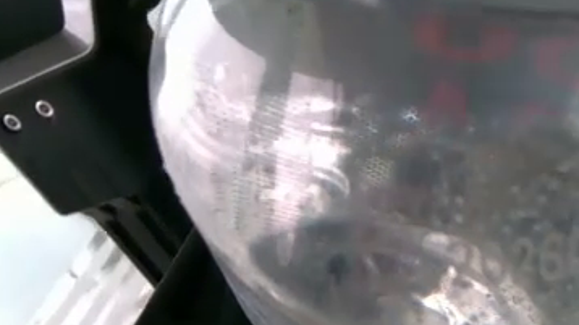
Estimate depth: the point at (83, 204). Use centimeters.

26.1 cm.

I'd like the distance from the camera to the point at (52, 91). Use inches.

9.2 in.

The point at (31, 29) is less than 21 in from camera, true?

Yes.

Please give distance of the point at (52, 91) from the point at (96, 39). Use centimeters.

3.8 cm.

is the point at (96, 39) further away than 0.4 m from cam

No.

